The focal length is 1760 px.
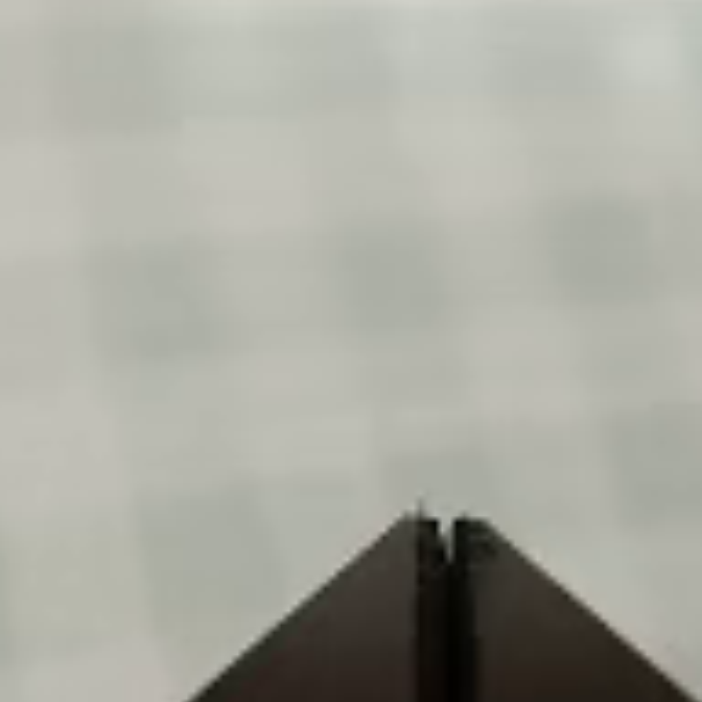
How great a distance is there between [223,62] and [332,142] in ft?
0.15

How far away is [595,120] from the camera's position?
619 millimetres

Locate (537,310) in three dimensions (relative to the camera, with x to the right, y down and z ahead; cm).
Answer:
(6.2, -1.3, 58.4)

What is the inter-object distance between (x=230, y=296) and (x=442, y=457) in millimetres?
83

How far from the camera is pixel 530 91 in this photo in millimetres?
615

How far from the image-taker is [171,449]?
20.76 inches

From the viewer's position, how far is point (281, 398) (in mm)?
544

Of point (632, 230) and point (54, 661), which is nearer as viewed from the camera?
point (54, 661)

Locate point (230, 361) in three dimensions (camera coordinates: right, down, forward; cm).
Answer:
(-3.7, 0.3, 54.3)

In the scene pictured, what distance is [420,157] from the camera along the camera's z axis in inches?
23.27

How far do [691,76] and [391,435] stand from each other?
0.19 metres

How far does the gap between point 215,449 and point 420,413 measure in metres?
0.07

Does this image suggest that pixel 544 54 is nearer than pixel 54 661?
No

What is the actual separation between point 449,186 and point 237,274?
3.29 inches

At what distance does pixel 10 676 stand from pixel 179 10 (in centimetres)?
22.4

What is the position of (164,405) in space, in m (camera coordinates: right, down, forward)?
(-0.055, 0.016, 0.532)

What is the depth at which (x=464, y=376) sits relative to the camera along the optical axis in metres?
0.57

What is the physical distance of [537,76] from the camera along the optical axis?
0.62 meters

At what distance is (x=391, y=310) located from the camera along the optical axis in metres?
0.57

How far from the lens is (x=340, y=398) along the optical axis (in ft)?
1.80

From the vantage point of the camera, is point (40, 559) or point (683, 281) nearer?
point (40, 559)
